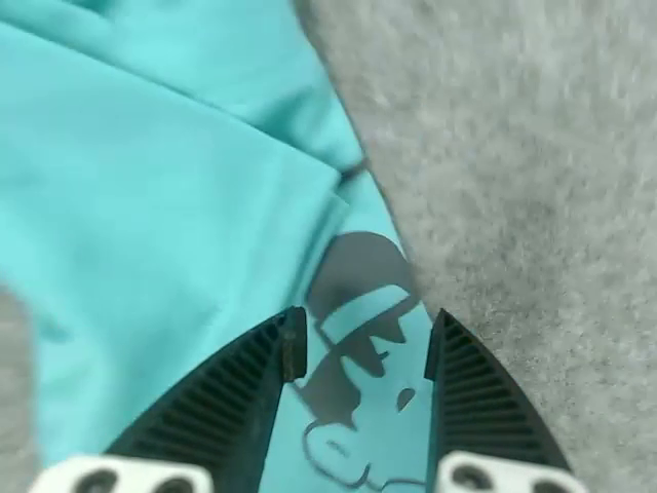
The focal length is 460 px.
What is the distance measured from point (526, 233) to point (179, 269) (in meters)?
0.123

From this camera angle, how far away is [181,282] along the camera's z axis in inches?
5.97

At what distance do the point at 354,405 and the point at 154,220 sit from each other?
9.6 centimetres

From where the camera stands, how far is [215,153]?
0.142m

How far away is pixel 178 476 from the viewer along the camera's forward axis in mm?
71

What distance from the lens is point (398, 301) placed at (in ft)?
0.537

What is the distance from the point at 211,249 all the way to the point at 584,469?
0.192 metres

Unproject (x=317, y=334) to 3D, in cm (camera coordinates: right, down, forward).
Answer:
(-0.7, 3.1, 16.4)

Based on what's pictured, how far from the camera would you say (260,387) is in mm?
99

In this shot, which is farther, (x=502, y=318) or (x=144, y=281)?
(x=502, y=318)

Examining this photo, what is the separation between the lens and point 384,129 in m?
0.152

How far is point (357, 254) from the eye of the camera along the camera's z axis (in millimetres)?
158

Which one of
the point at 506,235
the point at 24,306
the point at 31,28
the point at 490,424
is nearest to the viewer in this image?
the point at 490,424

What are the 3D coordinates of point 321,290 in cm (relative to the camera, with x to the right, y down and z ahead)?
(-0.6, 1.5, 16.0)

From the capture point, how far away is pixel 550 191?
16.9 centimetres

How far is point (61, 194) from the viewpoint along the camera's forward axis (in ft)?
0.457

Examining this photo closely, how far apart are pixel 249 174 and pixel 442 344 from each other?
7.7 cm

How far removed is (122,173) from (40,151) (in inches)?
0.90

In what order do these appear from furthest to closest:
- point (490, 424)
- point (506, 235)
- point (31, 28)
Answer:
point (506, 235), point (31, 28), point (490, 424)

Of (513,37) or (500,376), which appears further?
(513,37)

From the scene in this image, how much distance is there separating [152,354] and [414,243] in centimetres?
9.8

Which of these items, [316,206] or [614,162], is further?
[614,162]

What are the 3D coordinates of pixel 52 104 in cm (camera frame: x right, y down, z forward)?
(-8.1, -4.1, 13.2)
